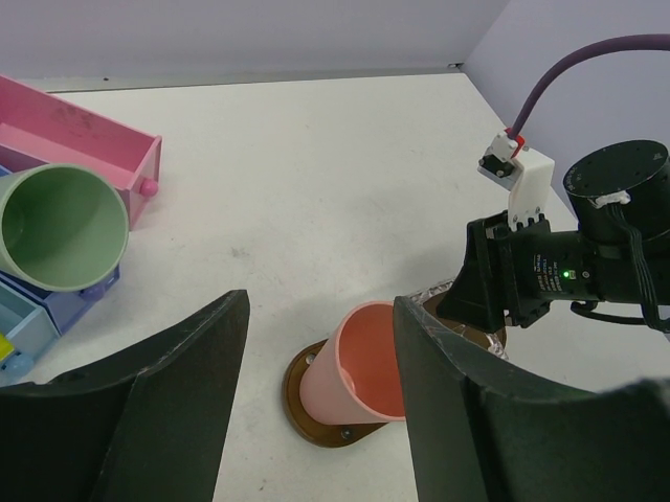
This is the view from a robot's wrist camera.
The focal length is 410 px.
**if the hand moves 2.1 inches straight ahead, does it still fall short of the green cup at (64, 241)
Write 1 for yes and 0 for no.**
1

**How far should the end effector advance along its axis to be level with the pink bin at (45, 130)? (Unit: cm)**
roughly 29.4 centimeters

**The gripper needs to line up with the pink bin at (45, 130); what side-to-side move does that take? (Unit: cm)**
left 30.7 centimeters

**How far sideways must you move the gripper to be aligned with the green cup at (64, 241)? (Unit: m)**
left 0.215 meters

